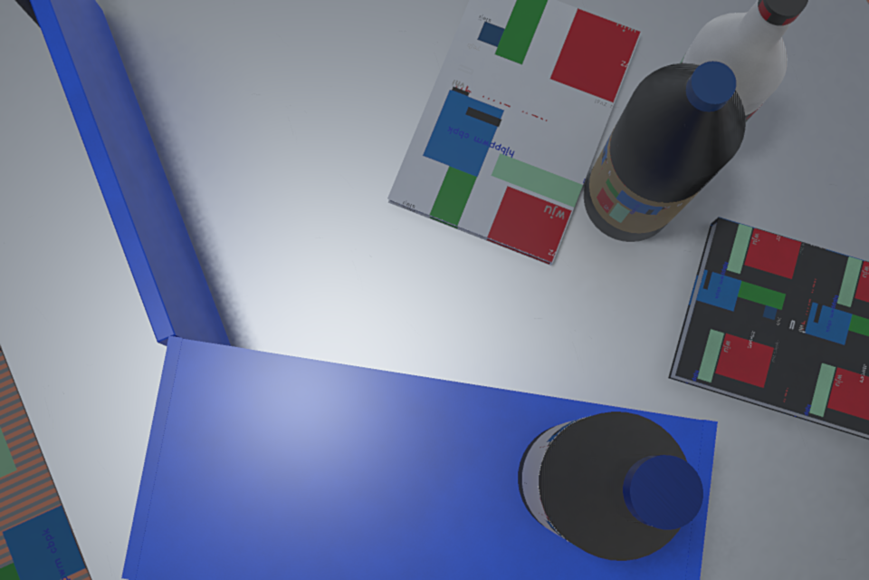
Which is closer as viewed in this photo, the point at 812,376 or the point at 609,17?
the point at 812,376

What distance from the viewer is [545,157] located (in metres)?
1.001

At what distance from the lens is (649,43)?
3.395 ft

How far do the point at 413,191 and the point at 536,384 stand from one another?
0.703 ft

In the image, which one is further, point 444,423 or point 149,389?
point 149,389

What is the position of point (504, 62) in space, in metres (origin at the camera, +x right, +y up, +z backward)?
(0.067, 0.218, -1.016)

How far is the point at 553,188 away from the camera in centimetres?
99.6

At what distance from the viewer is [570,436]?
54.4 centimetres

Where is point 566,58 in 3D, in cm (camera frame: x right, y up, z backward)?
(12.7, 22.2, -101.7)

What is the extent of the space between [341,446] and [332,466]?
0.015 m

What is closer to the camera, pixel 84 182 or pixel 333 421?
pixel 333 421

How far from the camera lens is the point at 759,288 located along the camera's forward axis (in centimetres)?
96.6

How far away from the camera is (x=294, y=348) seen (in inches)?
38.90

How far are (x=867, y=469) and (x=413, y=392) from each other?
1.580ft

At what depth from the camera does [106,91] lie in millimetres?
870

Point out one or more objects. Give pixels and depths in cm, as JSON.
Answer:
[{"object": "bottle", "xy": [610, 485], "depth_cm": 47.9}]

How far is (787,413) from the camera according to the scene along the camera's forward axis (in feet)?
3.205

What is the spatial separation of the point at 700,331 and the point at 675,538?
28.2cm
